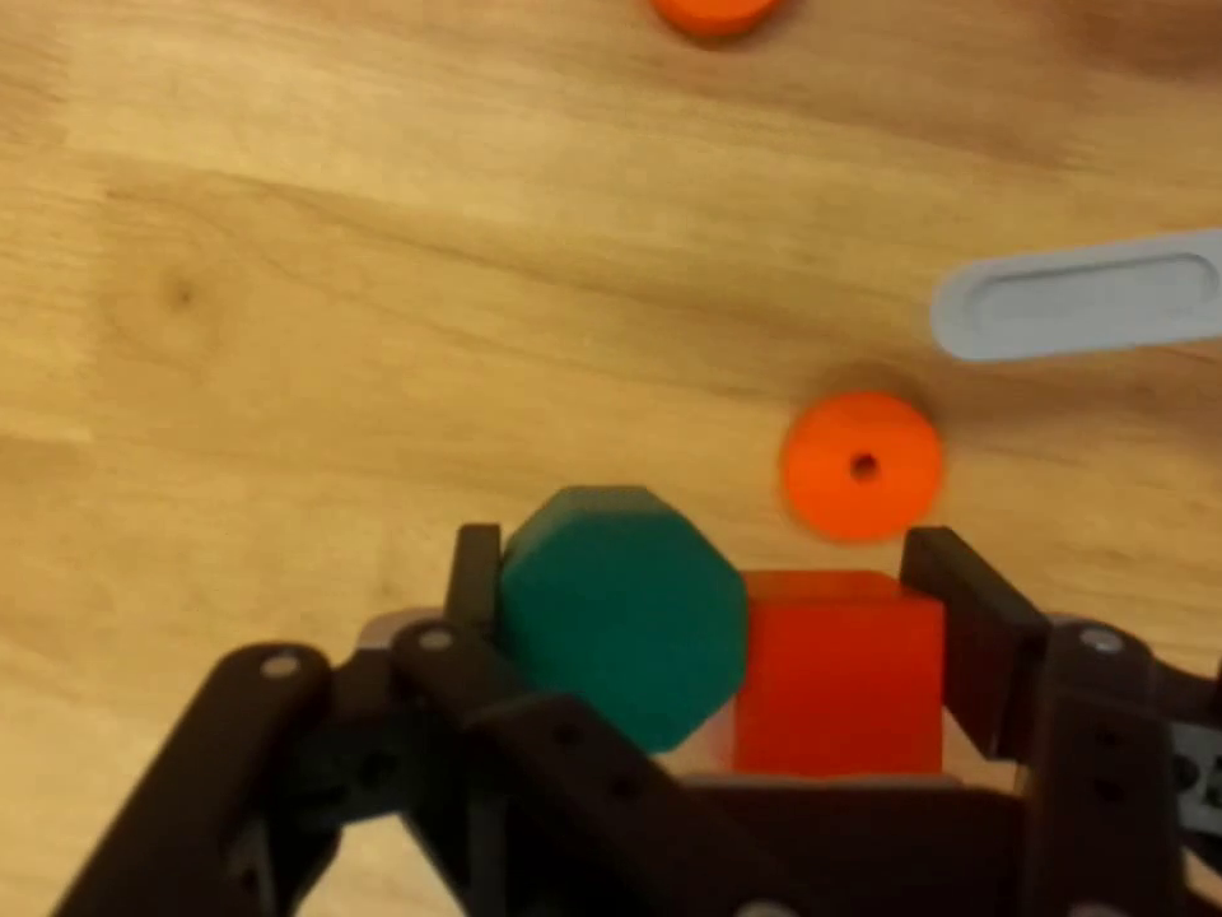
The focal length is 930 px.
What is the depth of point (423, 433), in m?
0.240
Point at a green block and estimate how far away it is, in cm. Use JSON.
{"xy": [623, 590], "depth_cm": 13.7}
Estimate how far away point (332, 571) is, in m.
0.250
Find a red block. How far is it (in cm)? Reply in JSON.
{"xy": [838, 708], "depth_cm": 14.1}
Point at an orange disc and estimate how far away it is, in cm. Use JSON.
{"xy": [861, 447], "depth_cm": 22.0}
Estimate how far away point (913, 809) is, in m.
0.093
